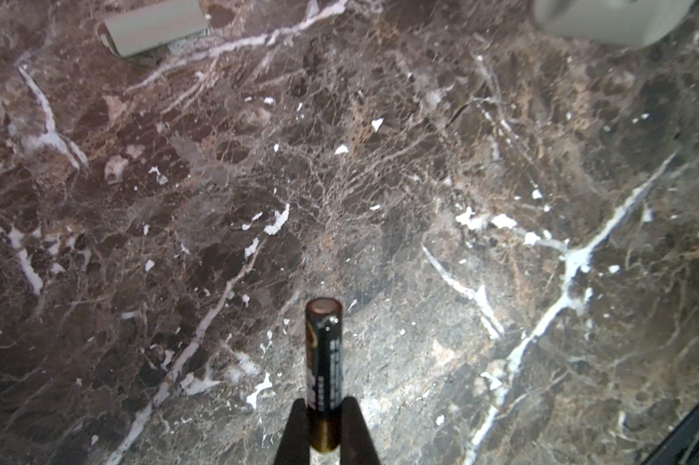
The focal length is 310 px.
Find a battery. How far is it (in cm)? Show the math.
Position in the image: (323, 309)
Edges: (323, 297), (323, 451)
Apparent size = 451 - 297 = 154 px
True size ≈ 4.4 cm
Distance = focal length * true size / apparent size = 310 * 4.4 / 154 = 8.9 cm
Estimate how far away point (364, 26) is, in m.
0.20
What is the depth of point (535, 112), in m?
0.21
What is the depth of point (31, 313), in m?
0.18
